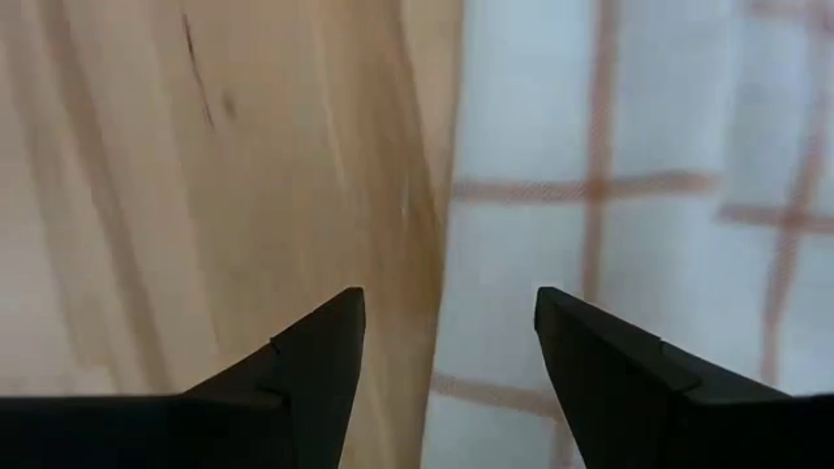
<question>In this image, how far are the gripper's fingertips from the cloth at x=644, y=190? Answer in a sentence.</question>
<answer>From the fingertips, the distance to the cloth comes to 0.09 metres.</answer>
